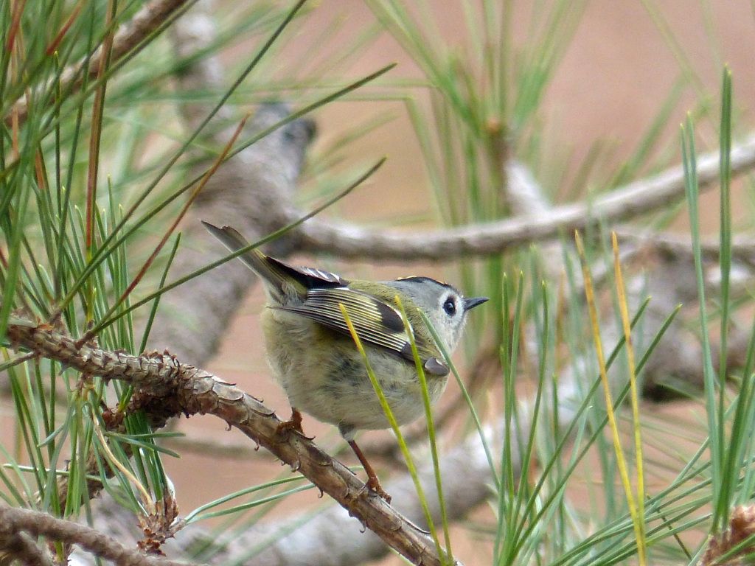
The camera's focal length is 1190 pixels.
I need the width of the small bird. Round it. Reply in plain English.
That'd be about 5 cm.
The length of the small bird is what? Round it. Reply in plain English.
That's around 8 cm.
